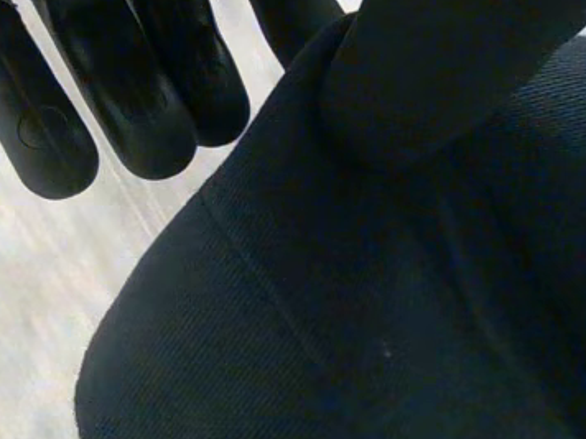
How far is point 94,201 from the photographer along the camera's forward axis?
0.663 m

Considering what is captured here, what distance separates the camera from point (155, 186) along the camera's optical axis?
2.272ft

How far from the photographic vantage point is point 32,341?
63.2 cm

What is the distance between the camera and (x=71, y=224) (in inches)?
25.67

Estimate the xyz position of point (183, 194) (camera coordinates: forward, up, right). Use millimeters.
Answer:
(708, 28, -122)

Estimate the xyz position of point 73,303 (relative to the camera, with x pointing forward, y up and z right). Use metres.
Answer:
(0.651, -0.087, -0.226)

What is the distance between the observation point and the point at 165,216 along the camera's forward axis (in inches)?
27.48

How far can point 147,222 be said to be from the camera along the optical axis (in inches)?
27.09

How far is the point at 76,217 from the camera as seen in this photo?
654 millimetres

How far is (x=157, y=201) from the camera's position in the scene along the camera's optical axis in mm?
693

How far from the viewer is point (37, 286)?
635 millimetres
